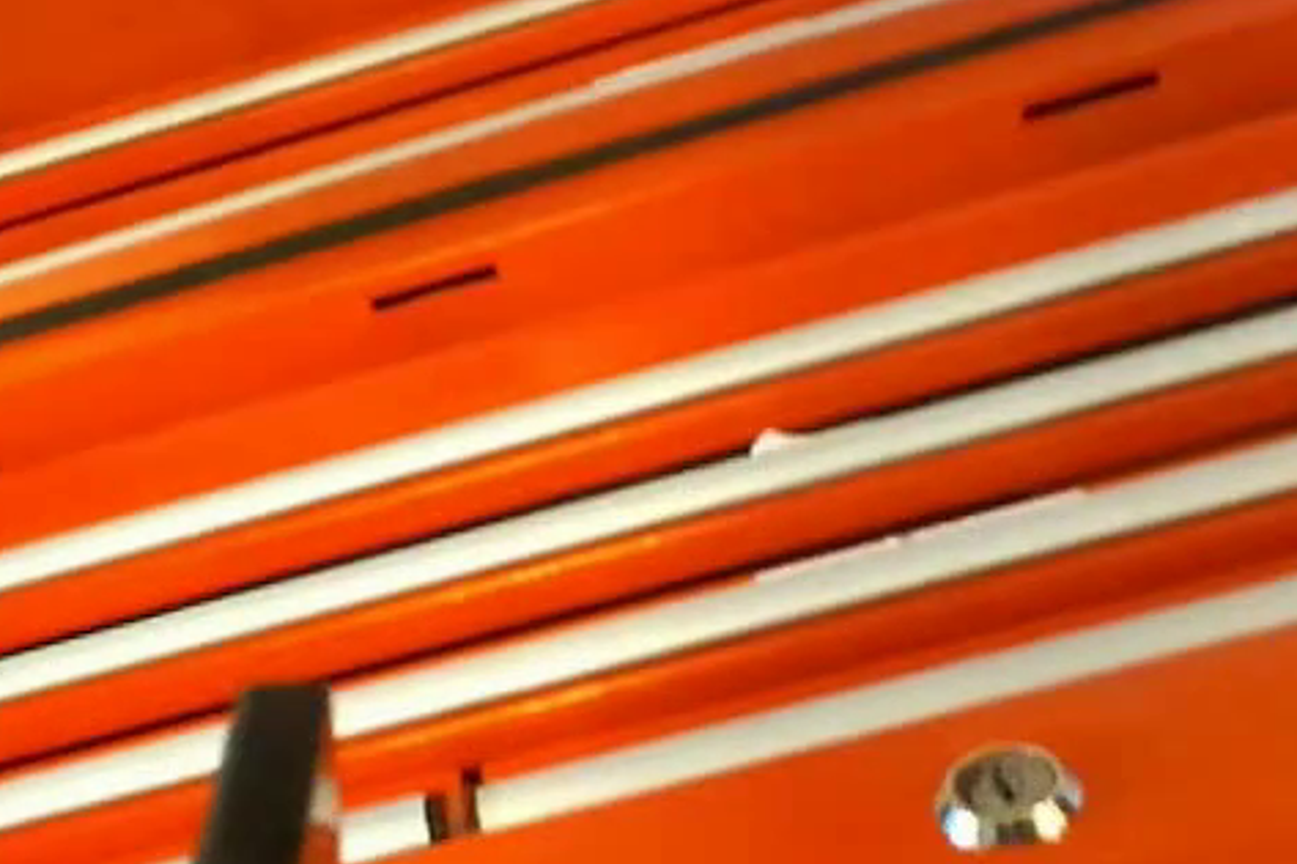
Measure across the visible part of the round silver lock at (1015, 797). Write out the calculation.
Real span ≈ 2.2 cm
Endpoints: (935, 806), (1082, 790)
Apparent span = √((1082 − 935)² + (806 − 790)²) = 148 px
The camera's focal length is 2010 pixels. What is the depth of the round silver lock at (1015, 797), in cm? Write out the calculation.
Distance from the camera = focal length × real span / apparent span = 2010 × 2.2 / 148 = 29.9 cm
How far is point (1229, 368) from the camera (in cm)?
41.3
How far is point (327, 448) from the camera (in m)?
0.521
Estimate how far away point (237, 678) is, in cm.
43.3
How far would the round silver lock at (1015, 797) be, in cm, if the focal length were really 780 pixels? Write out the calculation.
Distance from the camera = focal length × real span / apparent span = 780 × 2.2 / 148 = 11.6 cm
